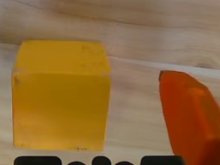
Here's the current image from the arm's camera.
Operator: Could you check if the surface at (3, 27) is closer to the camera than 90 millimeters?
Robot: no
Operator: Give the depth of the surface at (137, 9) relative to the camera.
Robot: Close to 16.3 centimeters.
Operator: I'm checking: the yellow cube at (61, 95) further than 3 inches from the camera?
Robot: yes
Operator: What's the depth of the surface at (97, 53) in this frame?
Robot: 15.0 centimeters or so.
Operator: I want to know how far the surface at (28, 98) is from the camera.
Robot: Roughly 13.0 centimeters.
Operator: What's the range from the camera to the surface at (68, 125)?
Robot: 13.8 centimeters.
